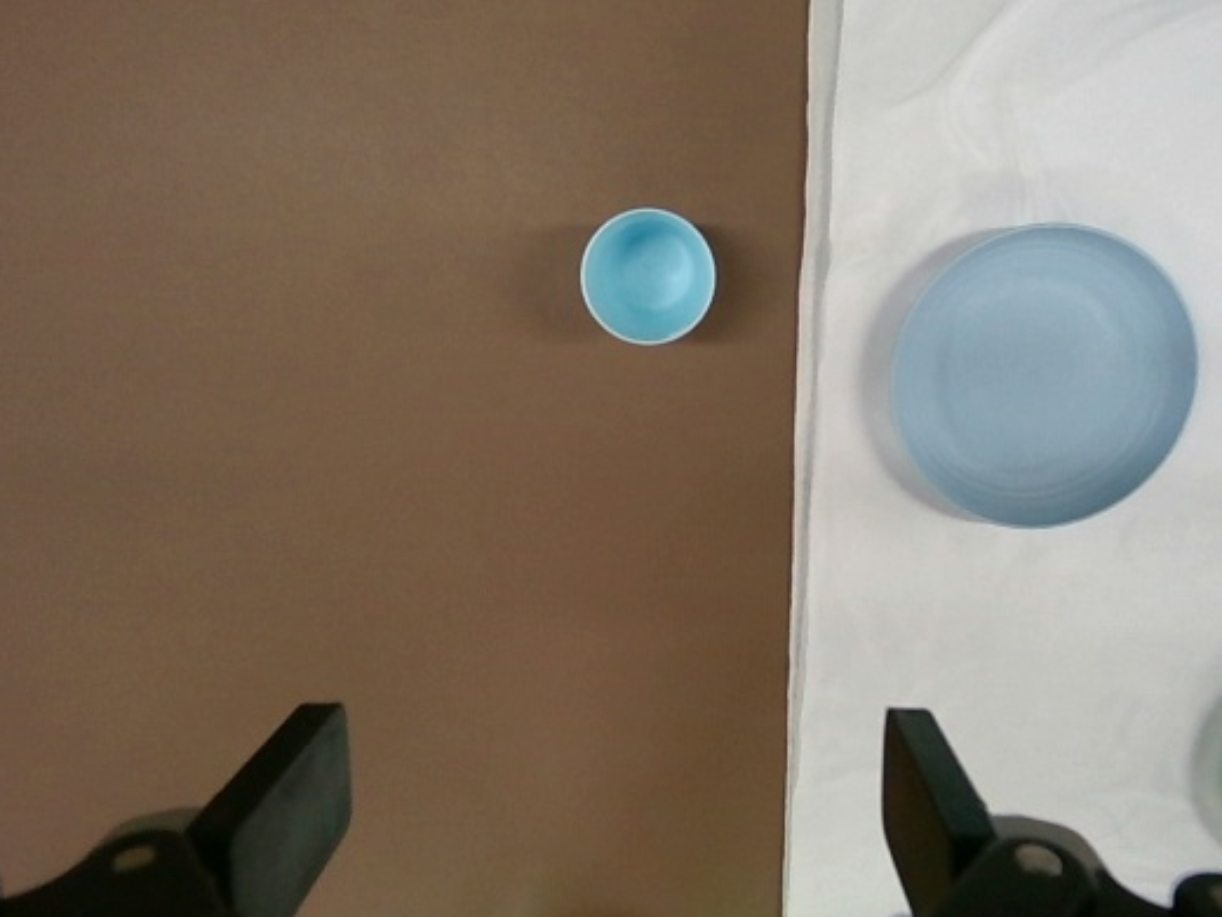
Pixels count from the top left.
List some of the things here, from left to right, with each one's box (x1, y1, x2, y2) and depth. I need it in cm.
- light blue cup: [580, 207, 717, 346]; 59.5 cm
- blue plate: [893, 223, 1196, 527]; 60.1 cm

